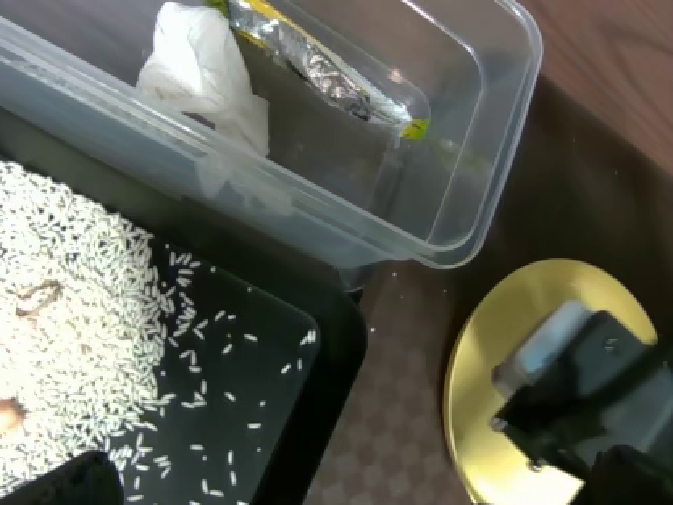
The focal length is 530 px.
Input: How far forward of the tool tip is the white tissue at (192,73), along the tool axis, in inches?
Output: 7.8 inches
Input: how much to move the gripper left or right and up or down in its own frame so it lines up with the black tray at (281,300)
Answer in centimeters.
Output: left: 3.8 centimeters / down: 5.7 centimeters
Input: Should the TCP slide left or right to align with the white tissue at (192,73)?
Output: left
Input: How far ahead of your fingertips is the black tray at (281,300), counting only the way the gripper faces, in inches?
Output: 7.1 inches
